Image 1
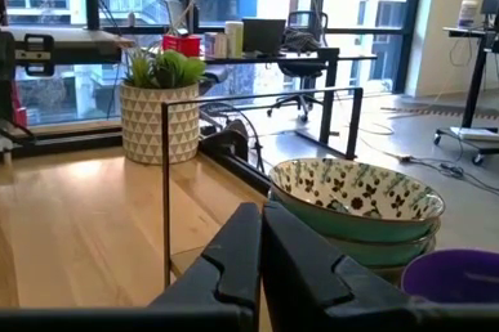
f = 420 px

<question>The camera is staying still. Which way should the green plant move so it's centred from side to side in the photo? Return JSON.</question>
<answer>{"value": "right"}</answer>
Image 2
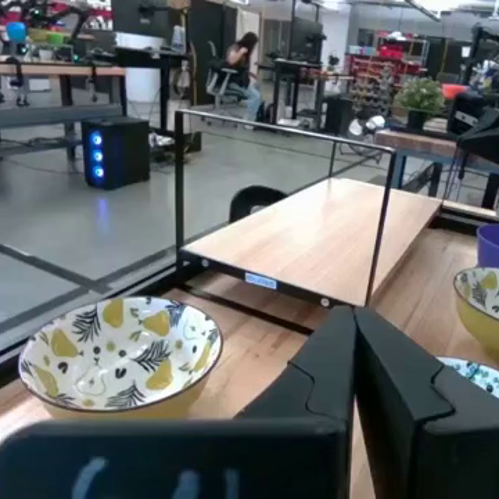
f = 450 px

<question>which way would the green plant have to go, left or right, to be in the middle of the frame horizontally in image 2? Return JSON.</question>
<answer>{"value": "left"}</answer>
